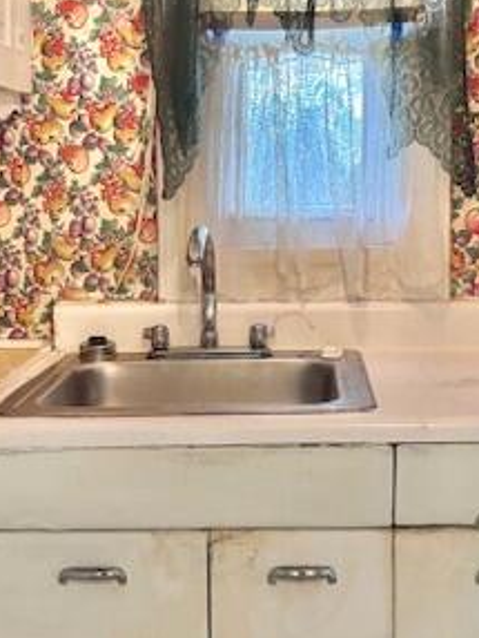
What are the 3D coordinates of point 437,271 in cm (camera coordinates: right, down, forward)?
(45, -11, 227)

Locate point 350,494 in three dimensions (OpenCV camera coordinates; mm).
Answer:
(182, 282, 1673)

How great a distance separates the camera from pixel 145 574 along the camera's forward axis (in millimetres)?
1726

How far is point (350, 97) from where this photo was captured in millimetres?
2196

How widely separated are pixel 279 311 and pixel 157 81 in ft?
1.87

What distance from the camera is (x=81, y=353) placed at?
88.3 inches

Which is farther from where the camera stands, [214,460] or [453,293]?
[453,293]

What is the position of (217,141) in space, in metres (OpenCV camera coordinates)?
(-0.05, -0.39, 2.25)

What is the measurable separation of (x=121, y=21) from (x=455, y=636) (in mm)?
1447

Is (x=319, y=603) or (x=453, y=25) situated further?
(x=453, y=25)

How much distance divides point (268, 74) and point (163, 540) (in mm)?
1038

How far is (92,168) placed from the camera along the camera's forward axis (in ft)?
7.57

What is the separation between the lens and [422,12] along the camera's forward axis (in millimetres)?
2149

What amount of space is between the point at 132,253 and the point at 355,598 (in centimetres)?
97

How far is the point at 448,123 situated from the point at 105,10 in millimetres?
805

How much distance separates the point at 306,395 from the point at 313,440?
1.72 feet

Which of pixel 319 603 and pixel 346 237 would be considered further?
pixel 346 237

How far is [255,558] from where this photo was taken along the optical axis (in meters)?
1.71

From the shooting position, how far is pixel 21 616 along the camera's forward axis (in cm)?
175

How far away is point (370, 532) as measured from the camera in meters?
1.69

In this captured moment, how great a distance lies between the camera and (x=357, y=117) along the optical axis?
2.20 metres
